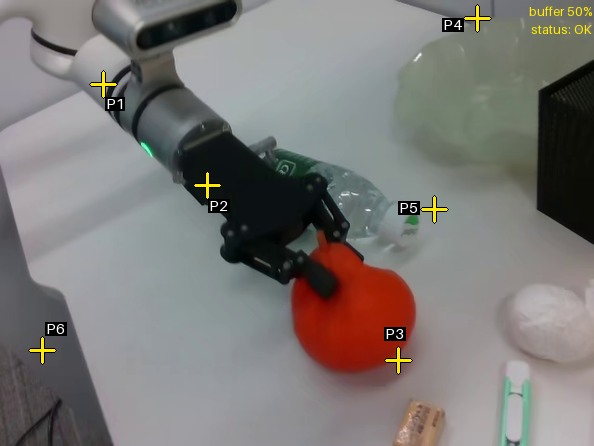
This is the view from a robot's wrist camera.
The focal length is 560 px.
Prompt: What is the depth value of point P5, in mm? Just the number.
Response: 496

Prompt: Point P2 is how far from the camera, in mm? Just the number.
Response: 374

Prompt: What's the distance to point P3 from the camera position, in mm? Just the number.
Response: 394

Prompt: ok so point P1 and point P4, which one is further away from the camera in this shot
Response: point P4

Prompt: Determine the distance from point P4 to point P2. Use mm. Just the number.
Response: 504

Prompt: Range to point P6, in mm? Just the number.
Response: 1088

